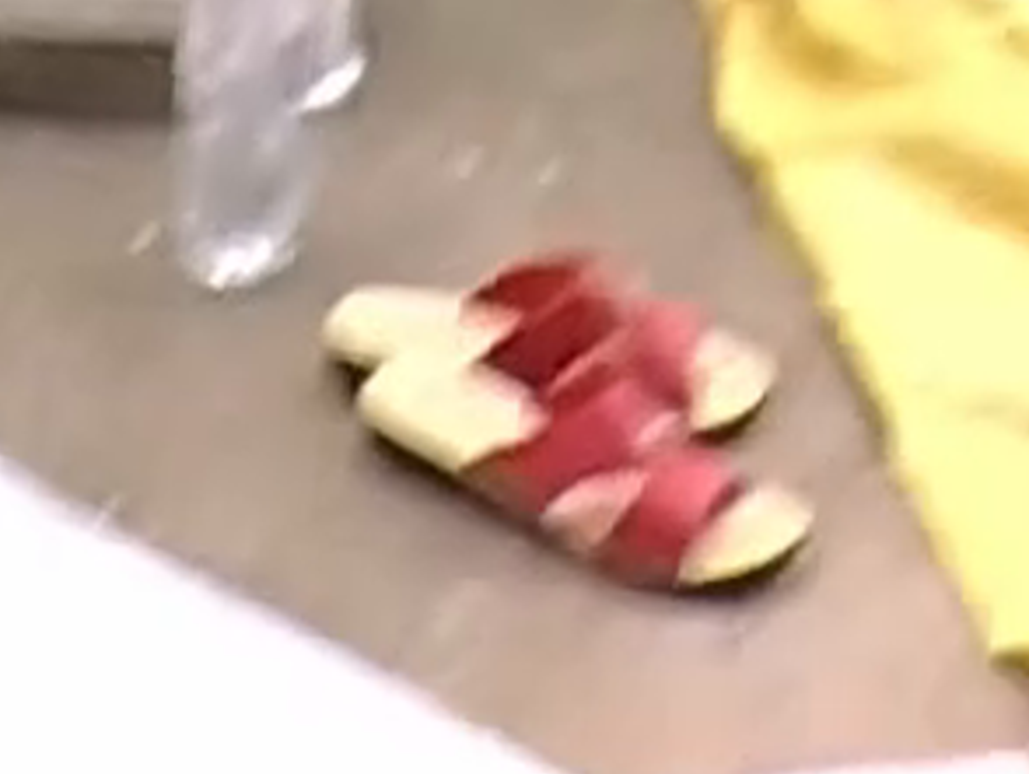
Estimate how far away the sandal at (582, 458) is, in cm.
132.4
